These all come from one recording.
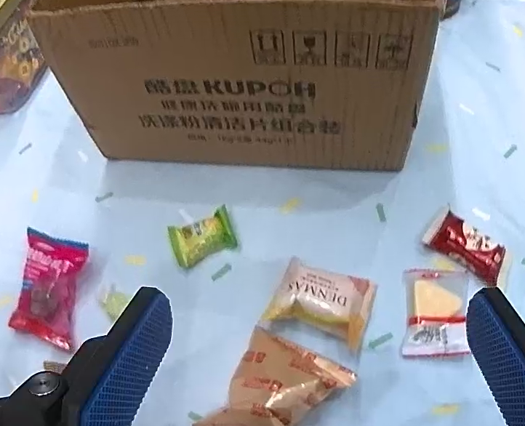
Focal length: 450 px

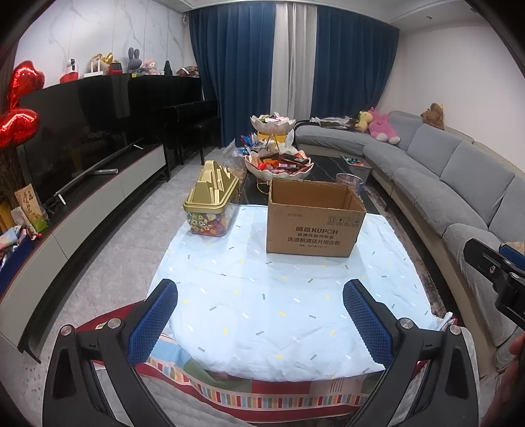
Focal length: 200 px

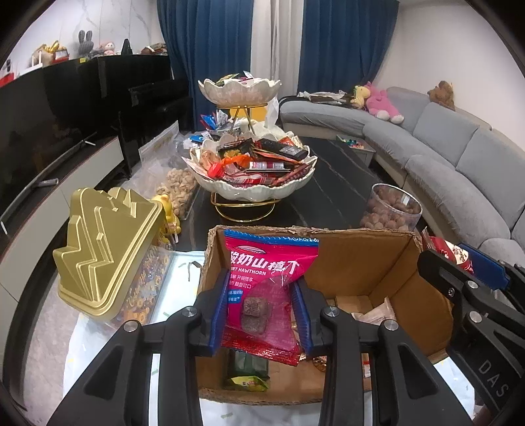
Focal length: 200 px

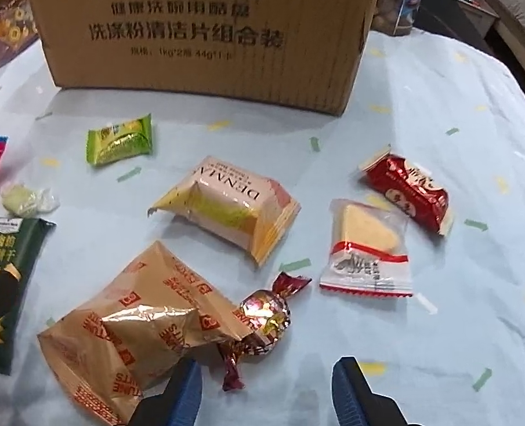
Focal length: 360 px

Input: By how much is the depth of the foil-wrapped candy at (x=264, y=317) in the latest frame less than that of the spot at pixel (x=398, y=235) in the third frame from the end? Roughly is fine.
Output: 108 centimeters
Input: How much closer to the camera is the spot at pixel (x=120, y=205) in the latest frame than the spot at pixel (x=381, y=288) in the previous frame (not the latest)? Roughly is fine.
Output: 6 centimeters
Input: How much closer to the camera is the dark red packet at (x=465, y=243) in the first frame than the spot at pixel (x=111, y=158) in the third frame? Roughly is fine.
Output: 86 centimeters
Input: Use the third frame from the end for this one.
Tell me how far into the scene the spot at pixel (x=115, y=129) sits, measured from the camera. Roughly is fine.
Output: 131 centimeters
